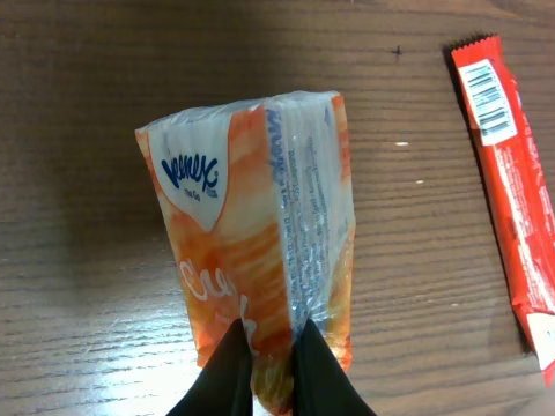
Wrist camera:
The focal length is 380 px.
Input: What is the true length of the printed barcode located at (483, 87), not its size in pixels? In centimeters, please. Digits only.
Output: 3
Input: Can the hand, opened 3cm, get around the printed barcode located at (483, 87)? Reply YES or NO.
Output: YES.
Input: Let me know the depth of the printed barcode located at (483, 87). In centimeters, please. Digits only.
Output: 15
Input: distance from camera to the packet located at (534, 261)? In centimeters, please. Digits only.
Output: 16
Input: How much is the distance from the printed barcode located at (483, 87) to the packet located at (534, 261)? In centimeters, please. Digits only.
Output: 8
